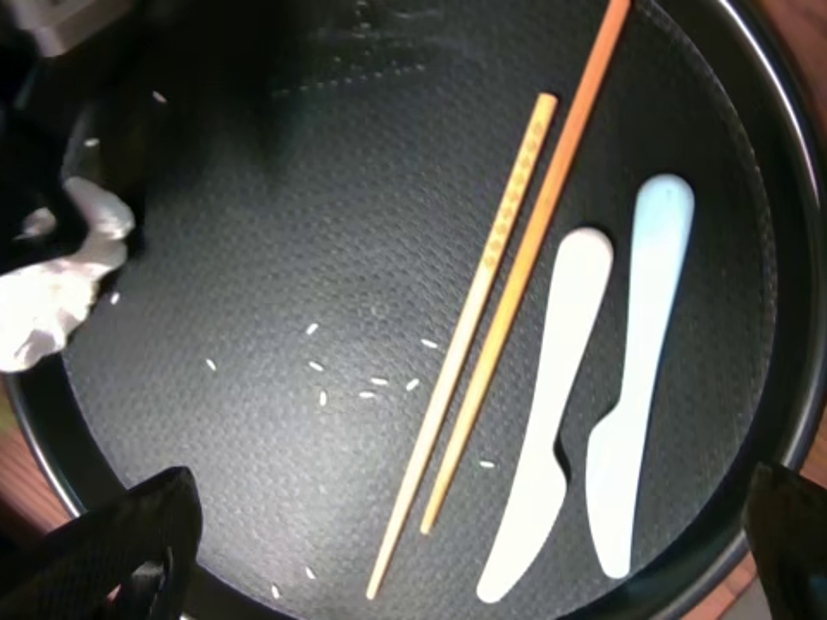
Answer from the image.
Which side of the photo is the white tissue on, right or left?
left

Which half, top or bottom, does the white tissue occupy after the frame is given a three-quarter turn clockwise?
bottom

